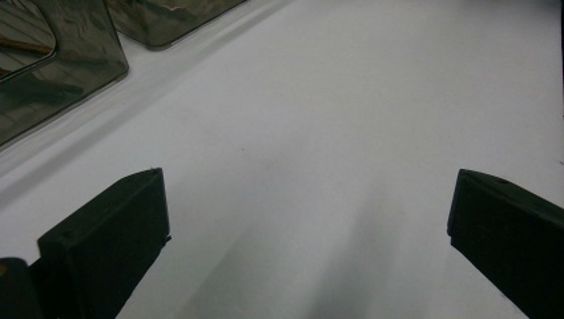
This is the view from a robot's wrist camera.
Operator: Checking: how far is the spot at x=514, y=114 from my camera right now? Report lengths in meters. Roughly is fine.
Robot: about 0.20 m
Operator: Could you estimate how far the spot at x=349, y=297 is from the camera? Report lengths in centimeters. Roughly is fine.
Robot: about 12 cm
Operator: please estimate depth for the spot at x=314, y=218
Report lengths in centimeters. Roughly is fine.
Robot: about 14 cm
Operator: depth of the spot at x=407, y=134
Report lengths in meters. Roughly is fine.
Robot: about 0.18 m
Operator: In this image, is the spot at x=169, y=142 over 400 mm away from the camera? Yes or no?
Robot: no
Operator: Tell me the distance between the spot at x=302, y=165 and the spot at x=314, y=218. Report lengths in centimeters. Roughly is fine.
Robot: about 3 cm
